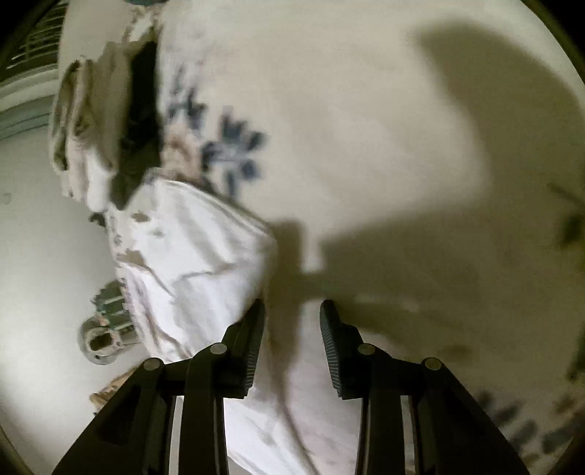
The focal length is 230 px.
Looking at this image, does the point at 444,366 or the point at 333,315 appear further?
the point at 333,315

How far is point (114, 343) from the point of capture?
1.46 meters

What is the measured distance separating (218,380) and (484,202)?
0.11 meters

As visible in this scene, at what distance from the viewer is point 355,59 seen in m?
0.07

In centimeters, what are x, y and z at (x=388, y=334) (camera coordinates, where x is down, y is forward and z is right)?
(4.2, 9.4, 4.5)

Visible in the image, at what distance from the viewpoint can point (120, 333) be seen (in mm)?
1474

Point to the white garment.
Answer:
(197, 263)

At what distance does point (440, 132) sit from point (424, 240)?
0.04 meters

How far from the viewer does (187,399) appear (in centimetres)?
4.8

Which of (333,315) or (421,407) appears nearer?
(421,407)

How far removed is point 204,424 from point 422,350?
0.10 meters

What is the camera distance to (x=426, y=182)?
0.228 ft

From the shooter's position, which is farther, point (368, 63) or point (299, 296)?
point (299, 296)

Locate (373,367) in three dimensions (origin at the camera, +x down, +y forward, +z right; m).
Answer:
(0.039, 0.062, 0.026)

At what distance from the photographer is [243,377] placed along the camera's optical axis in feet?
0.22

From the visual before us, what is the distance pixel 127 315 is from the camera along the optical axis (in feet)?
4.77

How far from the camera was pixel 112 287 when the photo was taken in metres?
1.54
